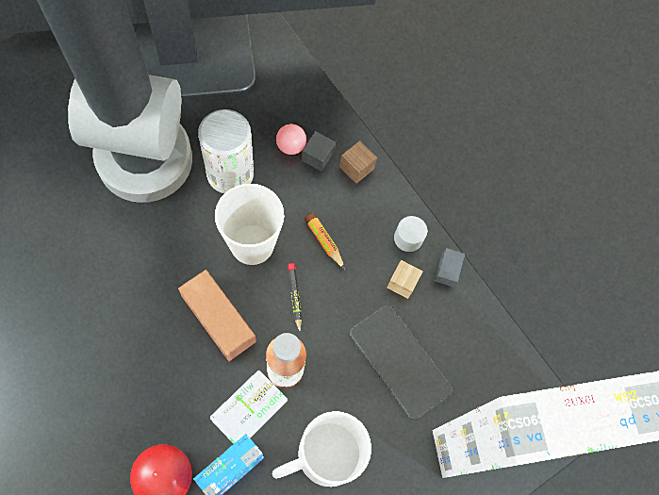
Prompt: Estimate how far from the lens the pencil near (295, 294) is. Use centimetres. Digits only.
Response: 91.6

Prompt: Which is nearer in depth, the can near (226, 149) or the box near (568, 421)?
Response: box

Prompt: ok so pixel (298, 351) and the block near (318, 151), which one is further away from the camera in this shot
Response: block near (318, 151)

